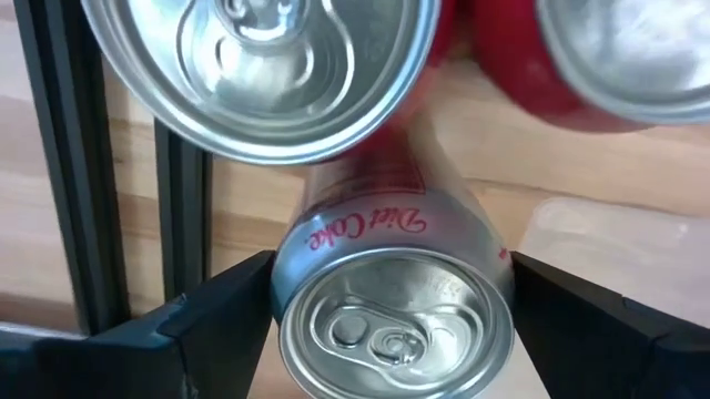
(1) Rotating the picture 90 degrees counterclockwise, which would sit farther right, the silver Diet Coke can @ column 387, row 299 or the red can @ column 577, row 55?
Solution: the silver Diet Coke can
(2) To push the red can @ column 577, row 55 off the nearer of the photo's left and right edges, which side of it do I poke, right or left?
Solution: left
(3) Suppose a toy car drives from the red can @ column 577, row 55 straight to the photo's right side. Does it have to cross the middle of the photo?
Solution: no
(4) If y coordinates were measured upward from the bottom edge of the photo, which of the red can @ column 577, row 55 or the silver Diet Coke can @ column 387, row 299 would have the larger y?
Solution: the red can
